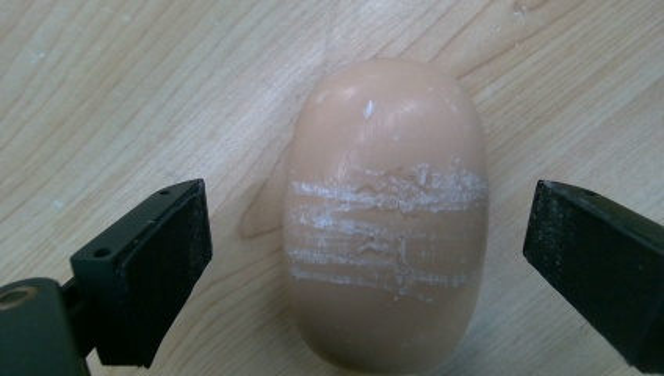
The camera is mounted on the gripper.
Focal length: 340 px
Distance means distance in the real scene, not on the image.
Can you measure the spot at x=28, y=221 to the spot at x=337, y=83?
The spot at x=28, y=221 and the spot at x=337, y=83 sit about 11.8 cm from each other.

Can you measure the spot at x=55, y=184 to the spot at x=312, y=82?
The spot at x=55, y=184 and the spot at x=312, y=82 sit about 9.6 cm from each other.

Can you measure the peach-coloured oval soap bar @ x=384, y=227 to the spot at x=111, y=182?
The peach-coloured oval soap bar @ x=384, y=227 and the spot at x=111, y=182 sit about 9.5 cm from each other.

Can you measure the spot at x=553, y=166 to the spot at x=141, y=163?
The spot at x=553, y=166 and the spot at x=141, y=163 sit about 14.0 cm from each other.

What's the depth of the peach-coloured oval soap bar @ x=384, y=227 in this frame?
The distance between the camera and the peach-coloured oval soap bar @ x=384, y=227 comes out to 8.8 cm.

